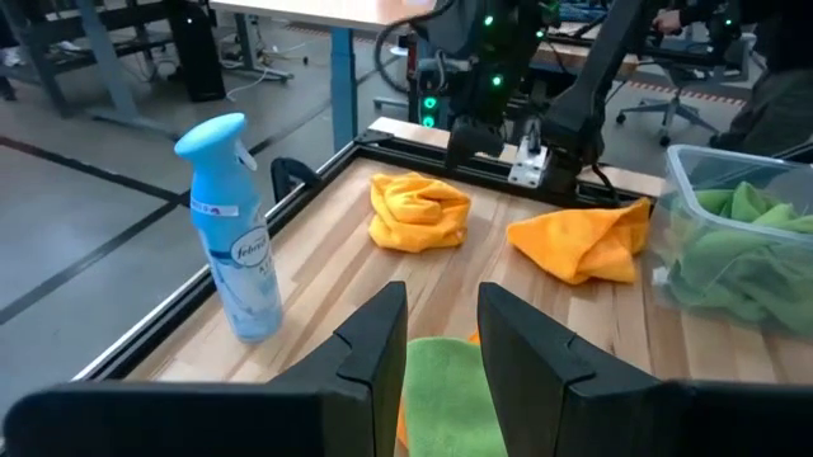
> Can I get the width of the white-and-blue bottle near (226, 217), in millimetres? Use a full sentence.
The white-and-blue bottle near (226, 217) has a width of 54 mm.
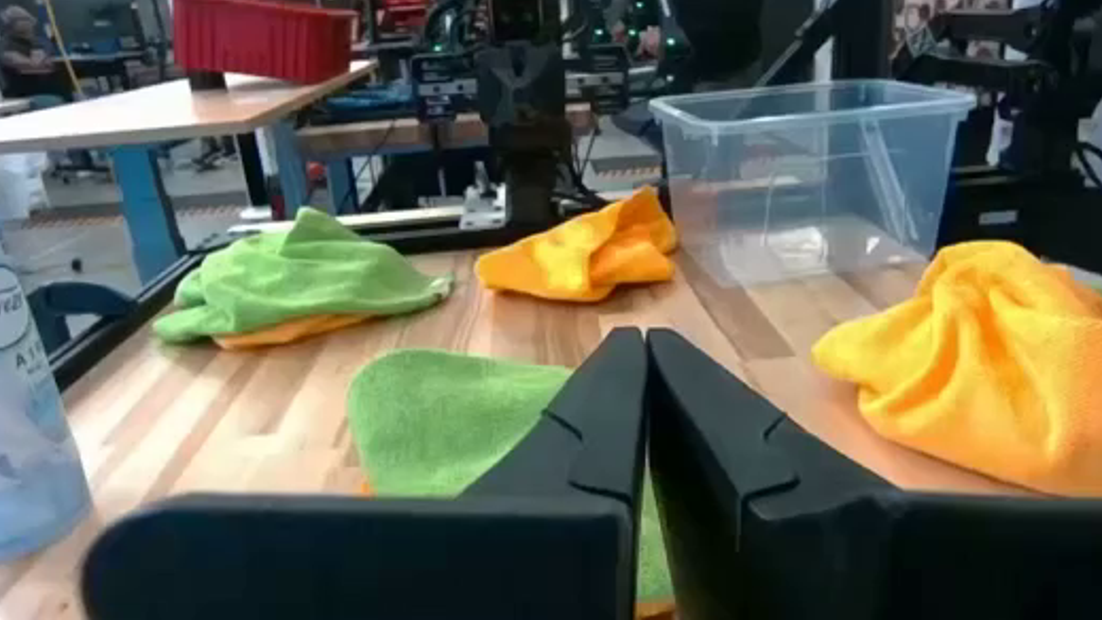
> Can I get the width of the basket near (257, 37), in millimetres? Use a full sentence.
The basket near (257, 37) has a width of 203 mm.
